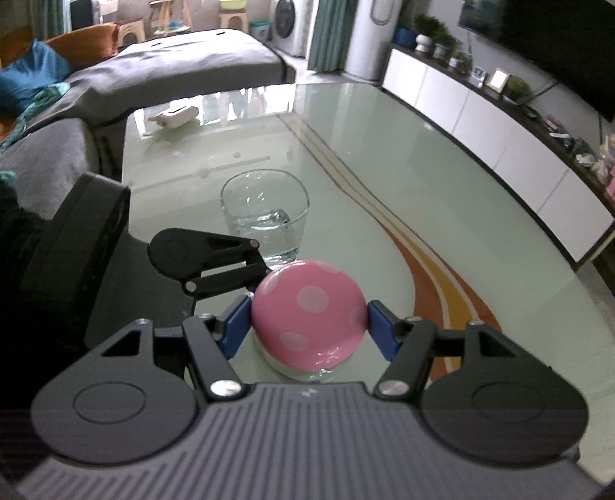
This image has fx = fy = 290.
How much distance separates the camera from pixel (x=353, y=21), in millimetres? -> 2743 millimetres from the camera.
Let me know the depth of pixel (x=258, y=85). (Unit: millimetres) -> 1305 millimetres or so.
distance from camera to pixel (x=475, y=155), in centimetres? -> Its depth is about 214.5 centimetres.
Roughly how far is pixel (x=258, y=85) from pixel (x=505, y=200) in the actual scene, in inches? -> About 49.1 inches apart.
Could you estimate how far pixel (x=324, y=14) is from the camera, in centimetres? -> Roughly 261.5 centimetres.
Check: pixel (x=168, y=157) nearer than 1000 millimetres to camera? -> yes
